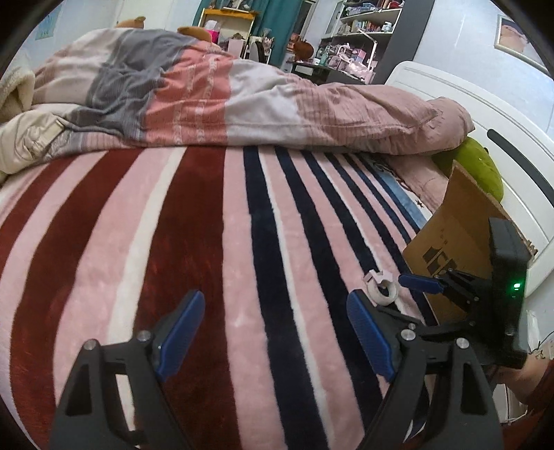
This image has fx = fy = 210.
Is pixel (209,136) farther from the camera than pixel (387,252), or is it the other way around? pixel (209,136)
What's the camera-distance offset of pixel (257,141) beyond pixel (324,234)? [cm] Pixel (257,141) is farther by 11.4 centimetres.
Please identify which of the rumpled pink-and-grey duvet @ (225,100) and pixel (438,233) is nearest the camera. Pretty sure it's pixel (438,233).
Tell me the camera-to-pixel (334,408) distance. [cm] Around 12.5 centimetres.
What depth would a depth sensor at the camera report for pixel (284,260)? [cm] The depth is 22.4 centimetres.
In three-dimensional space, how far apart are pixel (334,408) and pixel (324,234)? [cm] They're about 20.6 centimetres apart.
